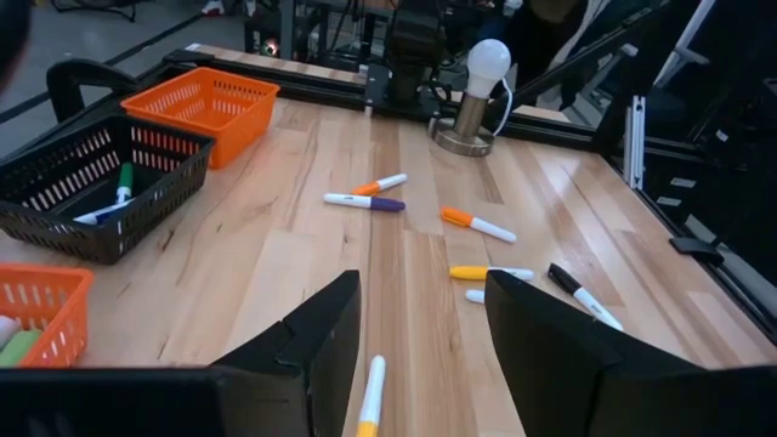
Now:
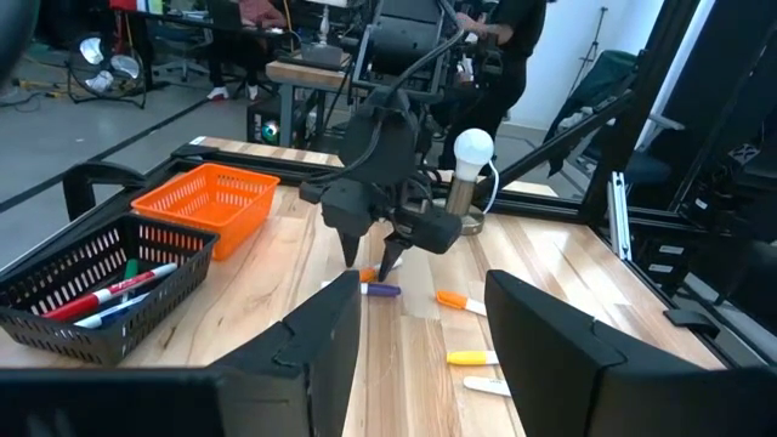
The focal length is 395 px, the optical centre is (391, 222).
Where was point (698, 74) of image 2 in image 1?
[737, 0]
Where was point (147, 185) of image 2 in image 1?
[138, 88]
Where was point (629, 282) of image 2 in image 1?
[638, 210]
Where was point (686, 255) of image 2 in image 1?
[697, 189]
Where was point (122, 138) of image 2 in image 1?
[113, 54]
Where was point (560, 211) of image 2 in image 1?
[572, 138]
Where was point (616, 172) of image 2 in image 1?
[637, 97]
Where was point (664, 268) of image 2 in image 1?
[673, 202]
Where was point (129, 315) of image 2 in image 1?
[124, 212]
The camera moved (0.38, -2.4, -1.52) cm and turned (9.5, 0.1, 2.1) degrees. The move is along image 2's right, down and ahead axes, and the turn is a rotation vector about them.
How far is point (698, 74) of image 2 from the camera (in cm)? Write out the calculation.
In image 1: (737, 0)
Lens distortion: small
With the camera's turn undone = (737, 0) rotated by (-9.5, -0.1, -2.1) degrees = (703, 69)
Shift in x = 703 − 698 = 5 px, too small to triangulate
Depth ≈ 231.5 cm
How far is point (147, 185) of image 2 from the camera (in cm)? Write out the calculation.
In image 1: (138, 88)
Lens distortion: small
With the camera's turn undone = (138, 88) rotated by (-9.5, -0.1, -2.1) degrees = (143, 166)
Shift in y = 166 − 185 = -19 px
Pixels from centre = 166 − 222 = -56 px
Depth = (focal length × move down − pixels from centre × move ahead) ÷ shift = (395 × (-2.4) − (-56) × (-1.52)) ÷ (-19) = (-948 − 85.12) ÷ (-19) = -1033.12 ÷ (-19) = 54.4 cm
